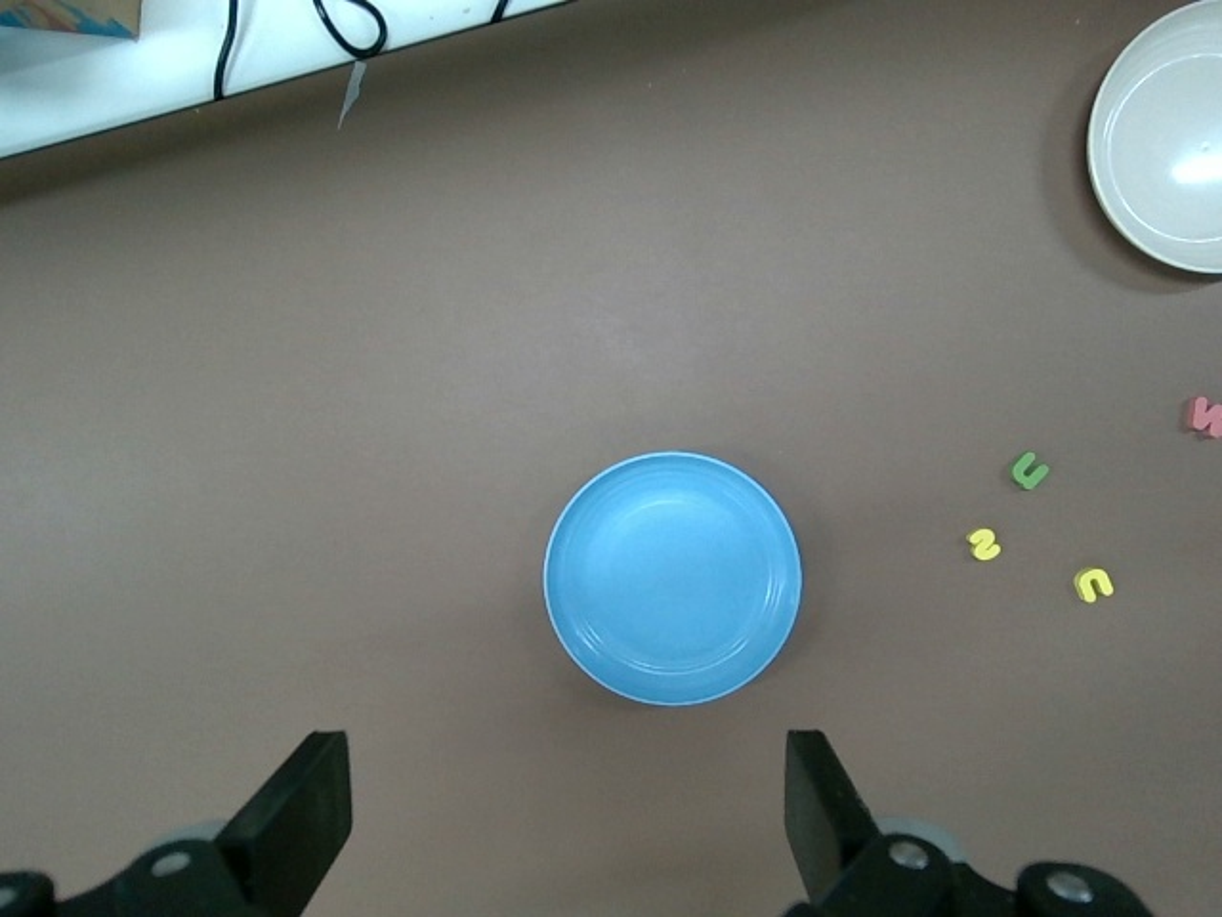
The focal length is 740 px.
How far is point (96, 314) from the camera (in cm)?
60.0
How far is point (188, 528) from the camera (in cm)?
60.6
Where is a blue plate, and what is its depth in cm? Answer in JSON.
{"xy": [673, 572], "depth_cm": 58.7}
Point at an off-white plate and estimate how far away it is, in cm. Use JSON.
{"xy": [1156, 119], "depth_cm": 55.7}
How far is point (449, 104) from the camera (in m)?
0.582
